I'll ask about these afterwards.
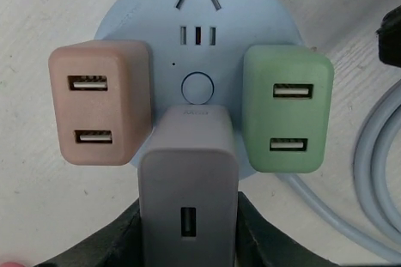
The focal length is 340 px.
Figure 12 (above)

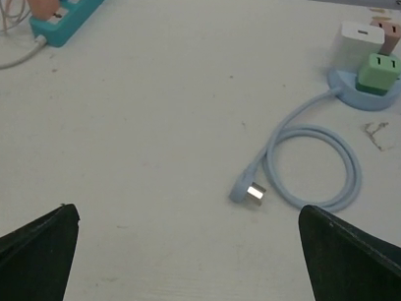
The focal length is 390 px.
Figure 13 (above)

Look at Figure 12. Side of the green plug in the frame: right.
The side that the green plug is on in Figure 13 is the right.
